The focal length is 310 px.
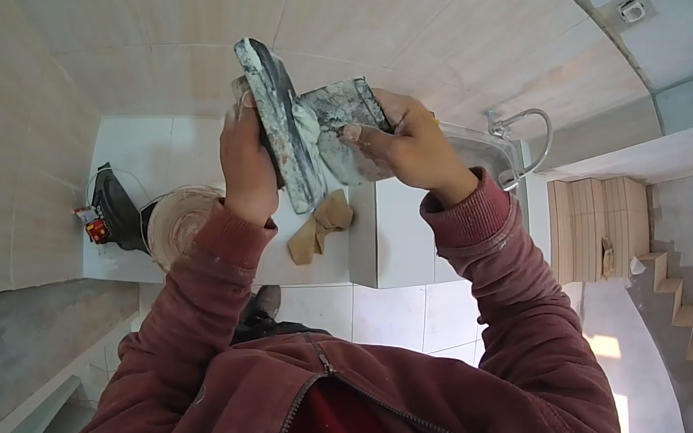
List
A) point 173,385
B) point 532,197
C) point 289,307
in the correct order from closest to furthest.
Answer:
point 173,385 < point 532,197 < point 289,307

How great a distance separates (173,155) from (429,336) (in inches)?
73.33

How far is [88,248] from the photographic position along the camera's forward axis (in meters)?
0.68

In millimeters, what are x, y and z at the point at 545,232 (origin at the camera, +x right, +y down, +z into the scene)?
(826, 72, 1104)

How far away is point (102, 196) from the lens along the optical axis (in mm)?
666

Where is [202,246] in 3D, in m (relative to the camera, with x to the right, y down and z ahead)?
(-0.123, 0.027, 0.250)

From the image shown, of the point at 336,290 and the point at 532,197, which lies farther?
the point at 336,290

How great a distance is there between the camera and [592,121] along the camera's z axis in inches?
33.27

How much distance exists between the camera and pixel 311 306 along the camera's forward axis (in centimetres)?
165.4

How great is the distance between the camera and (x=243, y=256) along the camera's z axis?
267 mm

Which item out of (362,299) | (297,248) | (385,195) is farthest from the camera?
(362,299)

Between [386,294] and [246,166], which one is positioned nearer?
[246,166]

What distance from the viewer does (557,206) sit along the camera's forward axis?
198.3 centimetres

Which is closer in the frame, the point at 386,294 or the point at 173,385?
the point at 173,385

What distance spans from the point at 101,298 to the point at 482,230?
1139 mm

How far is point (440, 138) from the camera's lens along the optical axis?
0.25 meters

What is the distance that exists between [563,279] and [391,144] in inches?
97.04

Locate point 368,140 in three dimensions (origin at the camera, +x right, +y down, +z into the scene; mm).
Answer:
(20, -65, 263)

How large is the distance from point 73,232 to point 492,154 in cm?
145.2

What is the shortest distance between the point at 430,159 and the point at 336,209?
2.199ft

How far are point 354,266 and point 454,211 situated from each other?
0.70m

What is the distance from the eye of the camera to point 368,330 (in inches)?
70.37

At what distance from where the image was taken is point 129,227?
682 mm
